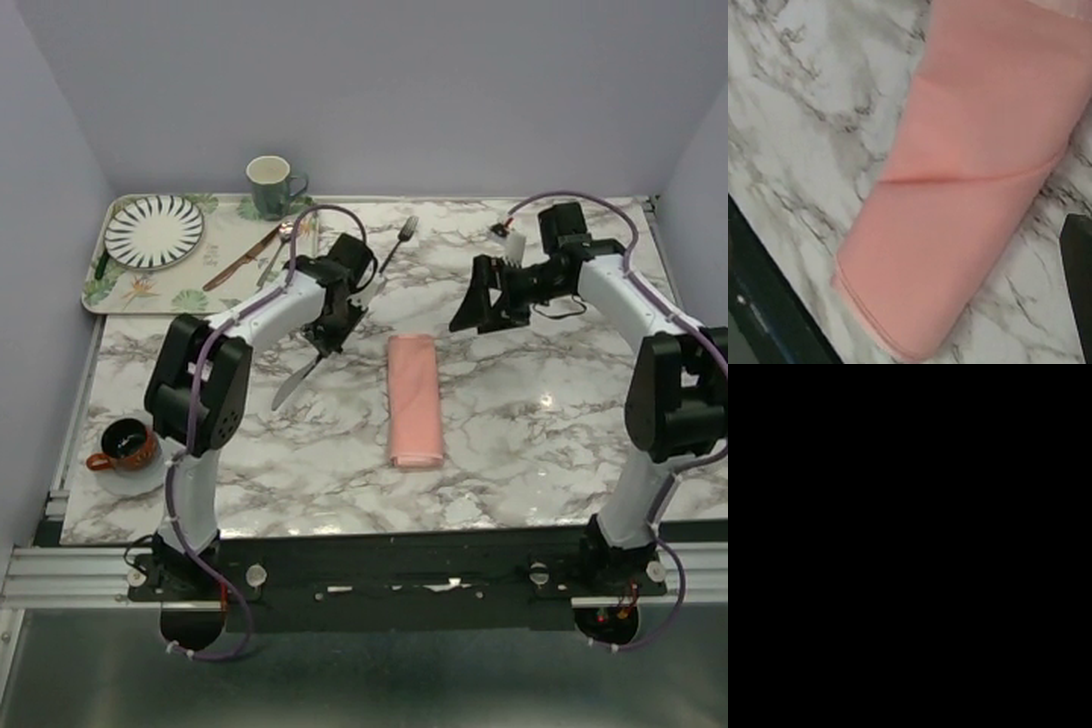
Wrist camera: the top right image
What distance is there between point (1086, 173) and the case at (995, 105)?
around 4.8 centimeters

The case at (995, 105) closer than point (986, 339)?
yes

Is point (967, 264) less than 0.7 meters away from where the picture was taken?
yes

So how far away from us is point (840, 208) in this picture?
around 40.1 centimeters

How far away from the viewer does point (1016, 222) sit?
around 26.8 centimeters

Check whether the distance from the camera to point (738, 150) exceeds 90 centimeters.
no

